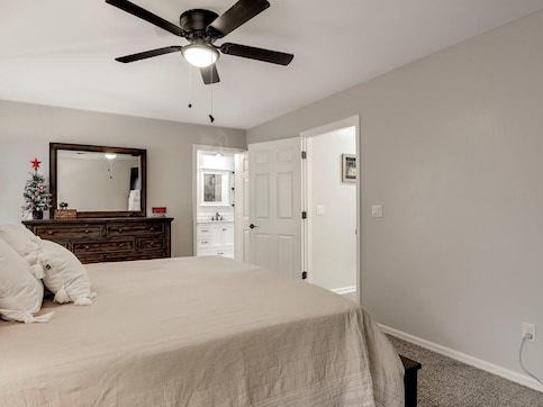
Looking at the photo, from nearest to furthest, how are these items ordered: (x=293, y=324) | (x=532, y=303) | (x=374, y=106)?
(x=293, y=324)
(x=532, y=303)
(x=374, y=106)

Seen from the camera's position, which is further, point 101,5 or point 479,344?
point 479,344

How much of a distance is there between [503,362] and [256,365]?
2103 mm

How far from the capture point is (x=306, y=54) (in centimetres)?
277

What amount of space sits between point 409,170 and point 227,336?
96.0 inches

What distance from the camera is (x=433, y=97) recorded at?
2.87 m

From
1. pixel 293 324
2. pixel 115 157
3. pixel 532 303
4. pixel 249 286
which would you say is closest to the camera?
pixel 293 324

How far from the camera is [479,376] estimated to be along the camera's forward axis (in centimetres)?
242

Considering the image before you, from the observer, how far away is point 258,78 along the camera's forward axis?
3266 millimetres

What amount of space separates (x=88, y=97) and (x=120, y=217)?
153 centimetres

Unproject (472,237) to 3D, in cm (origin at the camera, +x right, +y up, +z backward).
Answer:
(150, -26, -262)

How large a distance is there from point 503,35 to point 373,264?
209cm

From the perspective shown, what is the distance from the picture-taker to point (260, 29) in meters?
2.34

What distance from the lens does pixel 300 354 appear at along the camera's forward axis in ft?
4.44

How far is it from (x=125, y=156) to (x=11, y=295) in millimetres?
3363

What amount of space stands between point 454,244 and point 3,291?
292 centimetres

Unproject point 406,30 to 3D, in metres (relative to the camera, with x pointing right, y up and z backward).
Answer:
(0.96, 1.24, -2.46)

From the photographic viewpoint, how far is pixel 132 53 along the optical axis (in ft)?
8.57

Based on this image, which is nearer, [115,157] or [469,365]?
[469,365]

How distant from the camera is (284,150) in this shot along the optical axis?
4362 millimetres

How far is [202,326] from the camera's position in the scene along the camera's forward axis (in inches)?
49.1

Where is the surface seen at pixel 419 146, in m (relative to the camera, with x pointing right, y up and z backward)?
(1.26, 0.49, -2.97)

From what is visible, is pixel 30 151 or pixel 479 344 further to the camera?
pixel 30 151
